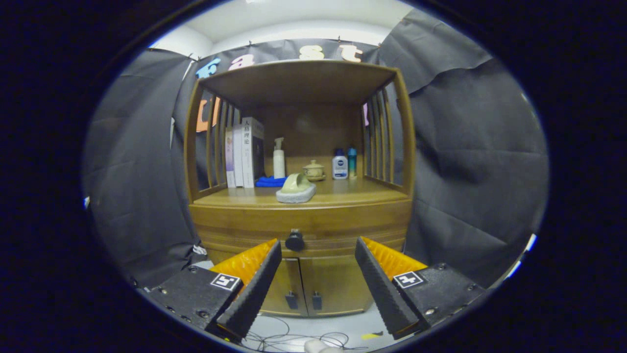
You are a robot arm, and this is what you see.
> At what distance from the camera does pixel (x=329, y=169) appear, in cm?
74.5cm
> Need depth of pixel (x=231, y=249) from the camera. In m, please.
0.315m
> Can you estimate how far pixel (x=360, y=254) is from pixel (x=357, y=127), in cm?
73.5cm
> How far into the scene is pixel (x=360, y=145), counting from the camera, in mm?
747mm
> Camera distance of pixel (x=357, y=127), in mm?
739mm
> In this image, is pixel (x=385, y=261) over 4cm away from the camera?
yes
